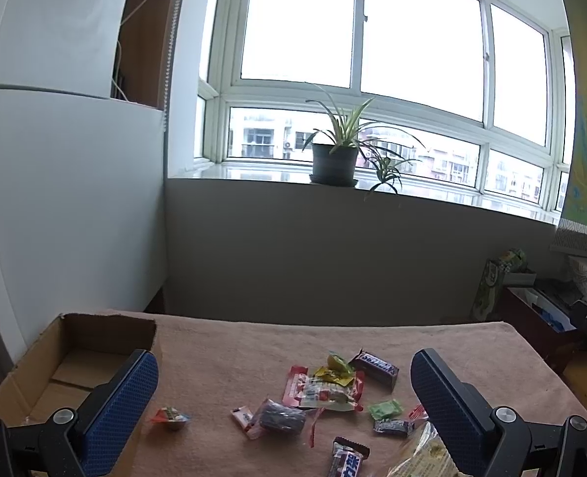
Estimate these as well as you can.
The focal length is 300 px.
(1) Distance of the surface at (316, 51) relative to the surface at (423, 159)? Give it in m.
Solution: I'd say 0.857 m.
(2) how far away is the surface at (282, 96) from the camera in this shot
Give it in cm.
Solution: Somewhere near 145.1 cm.
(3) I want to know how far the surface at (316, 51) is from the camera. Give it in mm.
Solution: Around 1409 mm.
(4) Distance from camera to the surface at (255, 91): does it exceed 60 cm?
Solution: Yes
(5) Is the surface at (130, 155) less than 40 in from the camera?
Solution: Yes
